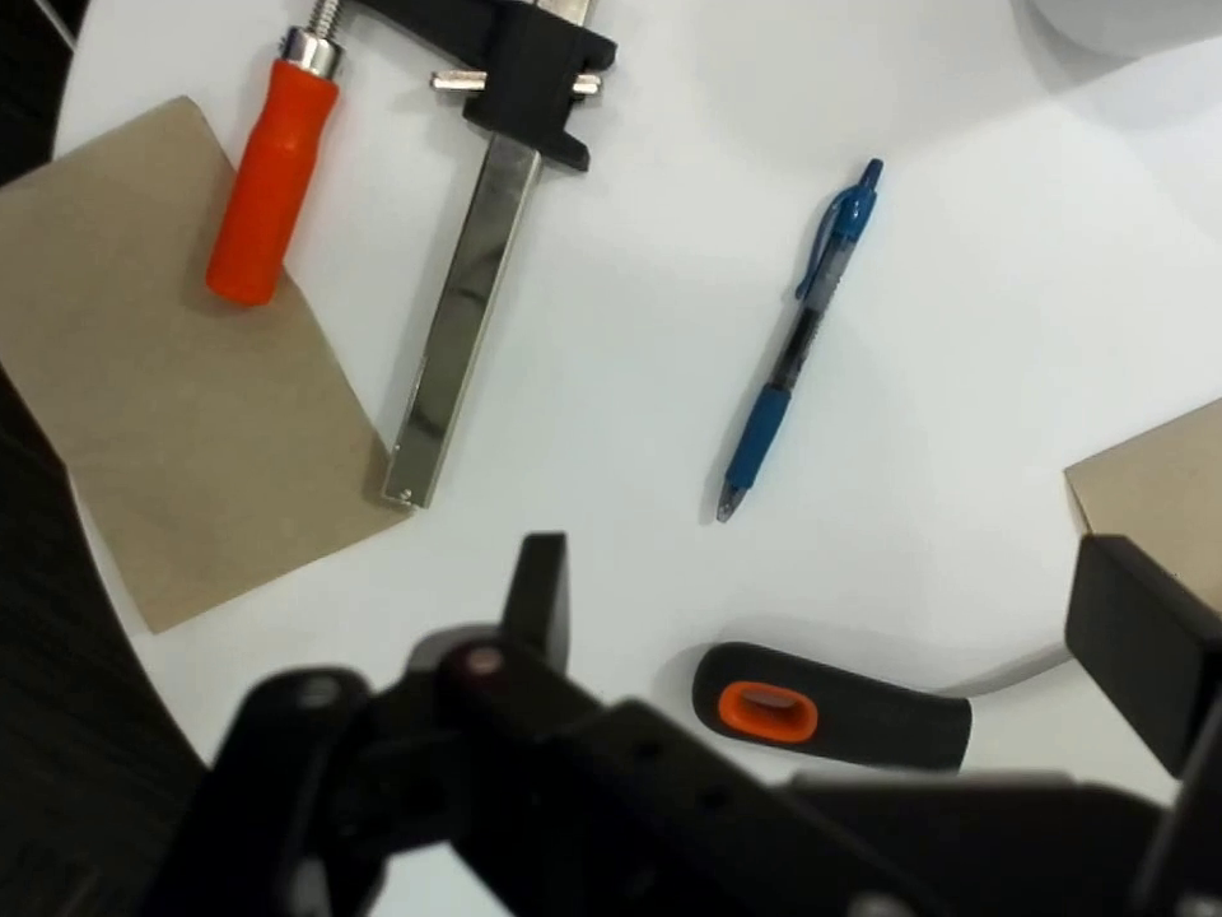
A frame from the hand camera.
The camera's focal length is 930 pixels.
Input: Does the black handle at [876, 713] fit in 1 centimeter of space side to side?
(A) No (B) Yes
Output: A
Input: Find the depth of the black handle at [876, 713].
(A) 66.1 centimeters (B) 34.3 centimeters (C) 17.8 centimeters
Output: B
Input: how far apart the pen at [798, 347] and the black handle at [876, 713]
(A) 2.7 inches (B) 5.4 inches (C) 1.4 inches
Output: B
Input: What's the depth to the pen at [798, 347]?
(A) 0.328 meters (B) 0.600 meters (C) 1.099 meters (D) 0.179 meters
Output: A
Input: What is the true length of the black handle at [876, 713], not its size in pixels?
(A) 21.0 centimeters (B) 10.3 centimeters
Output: B
